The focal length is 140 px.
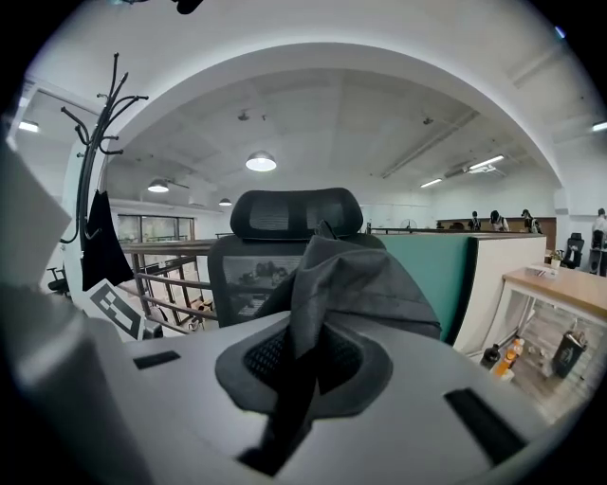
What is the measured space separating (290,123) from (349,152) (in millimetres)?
1917

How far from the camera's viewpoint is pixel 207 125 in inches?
81.30

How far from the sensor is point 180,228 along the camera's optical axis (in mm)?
4511

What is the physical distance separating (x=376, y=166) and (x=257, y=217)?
5268 mm

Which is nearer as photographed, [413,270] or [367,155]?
[413,270]

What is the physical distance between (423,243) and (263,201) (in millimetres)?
589

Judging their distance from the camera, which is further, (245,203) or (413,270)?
(413,270)

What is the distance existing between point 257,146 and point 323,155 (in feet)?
6.081

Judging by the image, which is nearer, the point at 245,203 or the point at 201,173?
the point at 245,203

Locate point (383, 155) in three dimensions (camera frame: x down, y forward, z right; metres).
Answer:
(-2.584, 3.699, 2.296)

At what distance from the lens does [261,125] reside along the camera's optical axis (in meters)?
2.418

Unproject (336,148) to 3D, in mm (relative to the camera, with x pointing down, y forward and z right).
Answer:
(-2512, 3467, 766)

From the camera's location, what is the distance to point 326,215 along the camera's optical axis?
402mm

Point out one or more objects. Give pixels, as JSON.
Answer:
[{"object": "bag", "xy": [352, 274]}, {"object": "dark garment", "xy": [99, 250]}, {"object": "coat rack", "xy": [87, 170]}]

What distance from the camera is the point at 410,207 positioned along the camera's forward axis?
5.123 m

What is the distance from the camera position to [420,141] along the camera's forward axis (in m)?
2.809

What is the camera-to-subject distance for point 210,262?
0.361 metres

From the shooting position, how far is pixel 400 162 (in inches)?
153.28
